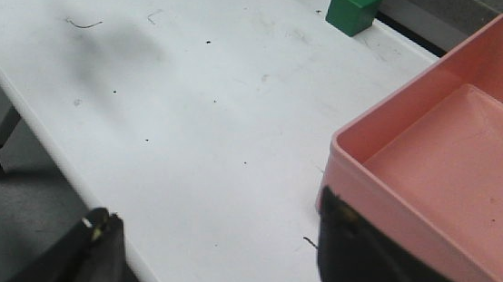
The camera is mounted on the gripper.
Prompt: Compute the lateral displacement of the pink bin at (415, 165) from the center of the fingertips. Answer in centimeters. Use signs: + is right.
Response: 21.4

Prompt: After a 80 cm push forward along its pointing axis, is the end effector still shy of the pink bin at (415, 165)?
Response: no

